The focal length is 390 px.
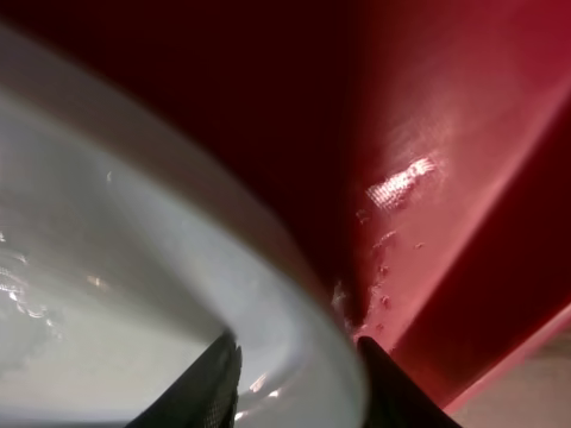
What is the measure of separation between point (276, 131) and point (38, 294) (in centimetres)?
7.5

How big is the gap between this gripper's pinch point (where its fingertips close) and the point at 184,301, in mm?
29

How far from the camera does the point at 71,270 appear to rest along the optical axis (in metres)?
0.09

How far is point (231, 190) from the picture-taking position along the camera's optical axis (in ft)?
0.25

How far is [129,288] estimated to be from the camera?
94 mm

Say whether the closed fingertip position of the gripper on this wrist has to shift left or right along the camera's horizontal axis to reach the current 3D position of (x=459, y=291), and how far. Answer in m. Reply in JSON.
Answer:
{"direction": "right", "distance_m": 0.042}

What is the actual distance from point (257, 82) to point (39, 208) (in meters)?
0.05

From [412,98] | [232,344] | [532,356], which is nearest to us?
[412,98]

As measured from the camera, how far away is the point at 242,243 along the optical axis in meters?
0.08

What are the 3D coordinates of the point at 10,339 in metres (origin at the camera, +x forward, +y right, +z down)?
(0.109, -0.077, 0.035)

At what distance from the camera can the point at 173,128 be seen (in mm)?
67

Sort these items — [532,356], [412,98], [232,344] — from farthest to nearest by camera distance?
[532,356] → [232,344] → [412,98]

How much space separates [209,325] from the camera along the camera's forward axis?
10.3 centimetres

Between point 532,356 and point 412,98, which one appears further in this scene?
point 532,356

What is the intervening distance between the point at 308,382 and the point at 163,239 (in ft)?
0.20

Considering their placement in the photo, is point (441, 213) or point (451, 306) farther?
point (451, 306)

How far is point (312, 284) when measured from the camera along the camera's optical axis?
93mm

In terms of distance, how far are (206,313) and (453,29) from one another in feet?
0.27

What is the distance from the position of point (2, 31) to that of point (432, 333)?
0.12m

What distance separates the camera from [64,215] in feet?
0.26

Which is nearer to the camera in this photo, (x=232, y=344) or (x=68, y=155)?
(x=68, y=155)

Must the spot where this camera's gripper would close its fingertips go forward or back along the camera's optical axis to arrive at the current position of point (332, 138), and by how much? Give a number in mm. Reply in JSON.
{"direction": "back", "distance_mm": 27}

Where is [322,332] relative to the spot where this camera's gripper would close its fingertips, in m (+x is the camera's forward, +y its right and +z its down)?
(0.005, 0.008, -0.004)

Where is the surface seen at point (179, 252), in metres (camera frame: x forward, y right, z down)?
(0.085, -0.023, 0.008)

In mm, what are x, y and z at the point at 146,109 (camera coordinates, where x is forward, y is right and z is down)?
(65, -23, -18)

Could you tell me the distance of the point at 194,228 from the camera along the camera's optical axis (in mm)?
80

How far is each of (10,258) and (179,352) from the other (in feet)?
0.16
